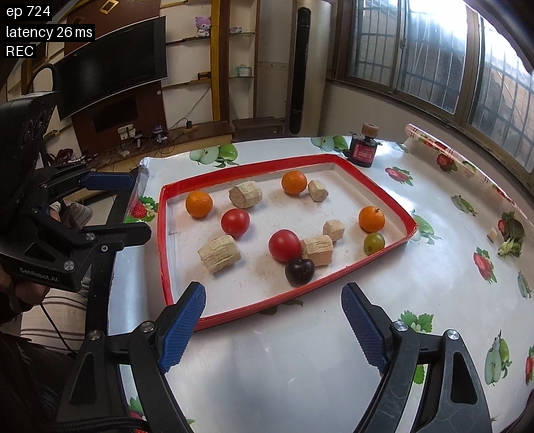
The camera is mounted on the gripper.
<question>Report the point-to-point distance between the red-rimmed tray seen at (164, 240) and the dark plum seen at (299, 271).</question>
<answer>145 millimeters</answer>
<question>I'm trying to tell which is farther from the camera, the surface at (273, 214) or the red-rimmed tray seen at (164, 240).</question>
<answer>The surface at (273, 214)</answer>
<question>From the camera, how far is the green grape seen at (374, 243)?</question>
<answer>210 millimeters</answer>
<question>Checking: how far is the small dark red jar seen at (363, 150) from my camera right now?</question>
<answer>363 millimeters</answer>
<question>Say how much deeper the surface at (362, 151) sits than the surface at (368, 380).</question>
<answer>240 millimeters</answer>
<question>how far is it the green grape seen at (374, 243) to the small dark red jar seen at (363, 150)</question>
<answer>243 millimeters</answer>
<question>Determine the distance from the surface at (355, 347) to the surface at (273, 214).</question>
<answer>181 millimeters</answer>
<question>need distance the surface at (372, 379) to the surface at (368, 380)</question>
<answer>4 millimeters</answer>
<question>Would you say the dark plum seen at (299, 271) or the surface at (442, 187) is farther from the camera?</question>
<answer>The surface at (442, 187)</answer>
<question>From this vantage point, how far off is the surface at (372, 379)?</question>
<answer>126 millimeters</answer>
